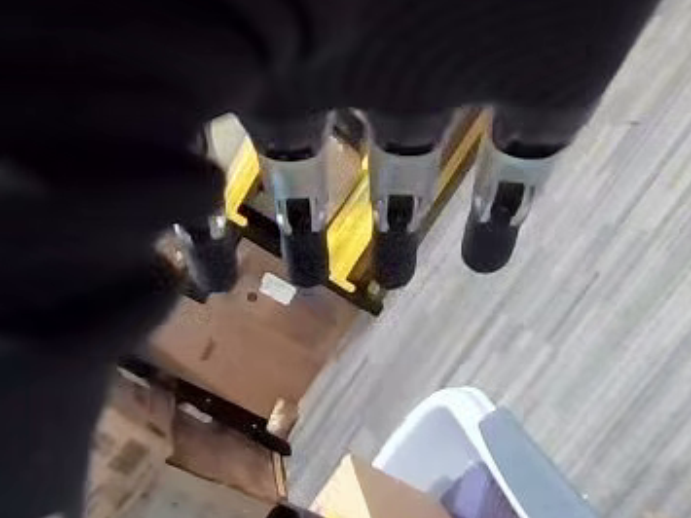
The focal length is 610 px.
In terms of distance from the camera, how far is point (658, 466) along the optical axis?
0.745 metres

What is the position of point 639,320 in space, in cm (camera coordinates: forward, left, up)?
(89.8, -41.6, -9.0)

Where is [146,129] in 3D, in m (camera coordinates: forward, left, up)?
(0.071, 0.022, 0.014)

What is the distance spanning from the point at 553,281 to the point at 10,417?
109.9cm

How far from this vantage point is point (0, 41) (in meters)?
0.064

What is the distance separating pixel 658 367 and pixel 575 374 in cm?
13.2

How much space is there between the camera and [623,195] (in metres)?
1.072

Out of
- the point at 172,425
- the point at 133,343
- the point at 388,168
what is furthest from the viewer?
the point at 172,425

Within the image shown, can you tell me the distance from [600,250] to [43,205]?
3.530 feet

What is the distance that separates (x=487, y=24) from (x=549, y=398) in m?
0.945

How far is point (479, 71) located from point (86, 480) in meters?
0.098

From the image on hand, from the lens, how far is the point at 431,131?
0.539 ft

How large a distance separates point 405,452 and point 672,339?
55.2 centimetres

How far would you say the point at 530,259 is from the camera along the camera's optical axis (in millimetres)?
1187

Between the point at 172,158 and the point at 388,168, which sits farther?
the point at 388,168

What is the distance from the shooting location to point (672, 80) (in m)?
1.130

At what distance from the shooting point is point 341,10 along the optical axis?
0.082 metres

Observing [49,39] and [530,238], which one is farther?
[530,238]

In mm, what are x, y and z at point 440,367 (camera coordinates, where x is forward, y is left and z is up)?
(1244, -195, -221)

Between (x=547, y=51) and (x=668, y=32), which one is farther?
(x=668, y=32)

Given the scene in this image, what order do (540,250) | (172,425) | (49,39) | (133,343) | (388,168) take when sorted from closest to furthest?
(49,39) < (133,343) < (388,168) < (540,250) < (172,425)

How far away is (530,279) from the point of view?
115.4cm

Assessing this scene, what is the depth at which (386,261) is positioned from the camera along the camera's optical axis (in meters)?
0.218
